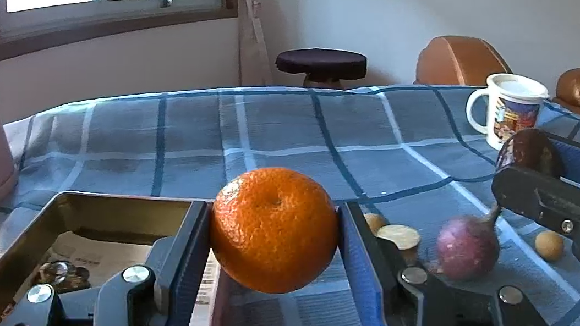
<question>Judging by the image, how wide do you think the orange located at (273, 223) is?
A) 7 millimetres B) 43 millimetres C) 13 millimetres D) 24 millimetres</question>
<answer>B) 43 millimetres</answer>
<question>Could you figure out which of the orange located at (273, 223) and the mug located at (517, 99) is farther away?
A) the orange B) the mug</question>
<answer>B) the mug</answer>
